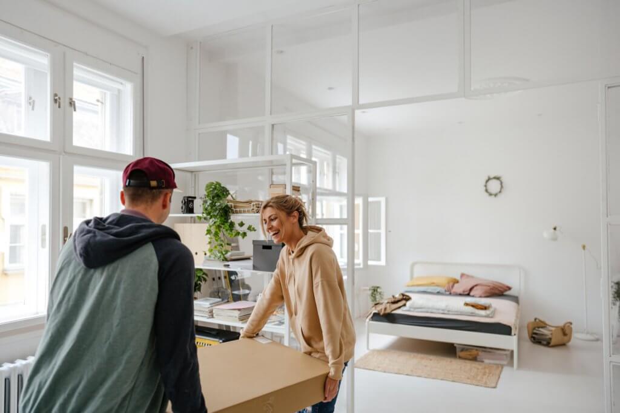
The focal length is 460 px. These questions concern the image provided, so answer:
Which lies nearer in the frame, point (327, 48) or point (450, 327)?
point (327, 48)

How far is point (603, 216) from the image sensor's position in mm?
2607

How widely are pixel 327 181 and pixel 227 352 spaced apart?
1805mm

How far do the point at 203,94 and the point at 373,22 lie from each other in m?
1.58

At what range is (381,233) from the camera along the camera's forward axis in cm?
736

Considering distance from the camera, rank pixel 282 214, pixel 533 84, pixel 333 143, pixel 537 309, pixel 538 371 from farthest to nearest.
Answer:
pixel 537 309, pixel 538 371, pixel 333 143, pixel 533 84, pixel 282 214

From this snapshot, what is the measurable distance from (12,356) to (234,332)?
4.57 feet

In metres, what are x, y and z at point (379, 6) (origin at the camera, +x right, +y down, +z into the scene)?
(0.49, -1.41, 3.21)

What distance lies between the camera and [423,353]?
507 cm

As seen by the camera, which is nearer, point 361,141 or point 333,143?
point 333,143

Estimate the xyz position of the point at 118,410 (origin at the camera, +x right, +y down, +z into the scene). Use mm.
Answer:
(-468, 502, 1119)

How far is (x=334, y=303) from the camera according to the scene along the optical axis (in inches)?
71.4

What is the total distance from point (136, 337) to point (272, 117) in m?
2.63

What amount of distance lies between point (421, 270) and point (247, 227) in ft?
14.2

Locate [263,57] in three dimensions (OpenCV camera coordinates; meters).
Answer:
(-0.37, -1.19, 3.66)

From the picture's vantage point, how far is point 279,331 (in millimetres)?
3078

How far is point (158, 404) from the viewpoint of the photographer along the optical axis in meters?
1.22

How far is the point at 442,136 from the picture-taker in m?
6.97

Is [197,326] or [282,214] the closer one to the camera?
[282,214]

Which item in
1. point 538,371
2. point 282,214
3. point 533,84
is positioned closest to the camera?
point 282,214

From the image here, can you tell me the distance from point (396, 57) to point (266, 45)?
1067mm

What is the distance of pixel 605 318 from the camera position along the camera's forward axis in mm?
2602

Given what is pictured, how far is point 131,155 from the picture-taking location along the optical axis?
339 cm
